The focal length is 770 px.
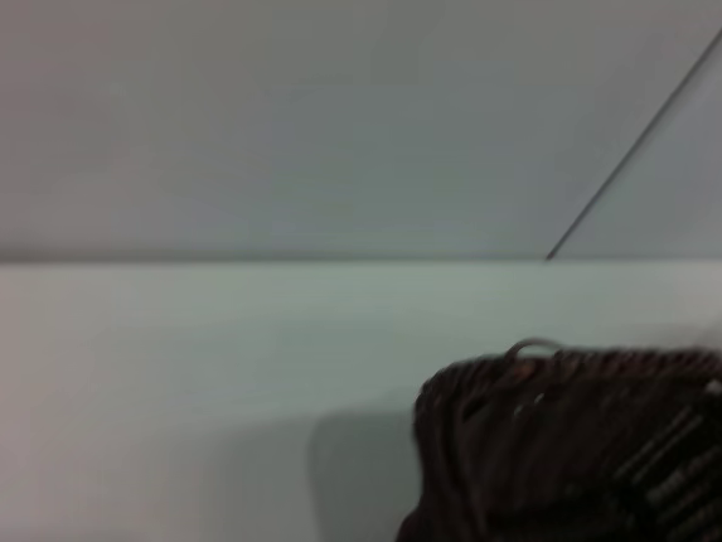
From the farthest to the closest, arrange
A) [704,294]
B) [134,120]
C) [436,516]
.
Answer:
[704,294] > [134,120] > [436,516]

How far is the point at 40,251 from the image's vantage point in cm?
40.2

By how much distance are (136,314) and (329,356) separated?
0.104m

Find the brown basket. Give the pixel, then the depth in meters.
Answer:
(580,473), 0.399 meters

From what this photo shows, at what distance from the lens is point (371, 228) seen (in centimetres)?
46.2

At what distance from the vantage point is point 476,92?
15.81 inches

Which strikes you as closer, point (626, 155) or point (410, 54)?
point (410, 54)

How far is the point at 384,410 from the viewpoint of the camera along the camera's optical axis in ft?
1.333

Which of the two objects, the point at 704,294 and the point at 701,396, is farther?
the point at 704,294

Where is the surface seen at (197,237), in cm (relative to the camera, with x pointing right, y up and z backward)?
(-9.1, 1.9, -42.5)

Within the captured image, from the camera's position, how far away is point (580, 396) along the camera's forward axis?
0.334 meters

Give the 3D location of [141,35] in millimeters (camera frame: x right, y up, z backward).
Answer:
(-92, 98, -324)

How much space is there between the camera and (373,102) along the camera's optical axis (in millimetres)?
387

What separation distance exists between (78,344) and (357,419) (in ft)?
0.470

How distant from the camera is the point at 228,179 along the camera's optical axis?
1.308 ft

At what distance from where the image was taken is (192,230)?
42.0 centimetres

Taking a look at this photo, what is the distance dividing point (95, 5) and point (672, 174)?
14.69 inches

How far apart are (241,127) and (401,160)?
9.5 cm
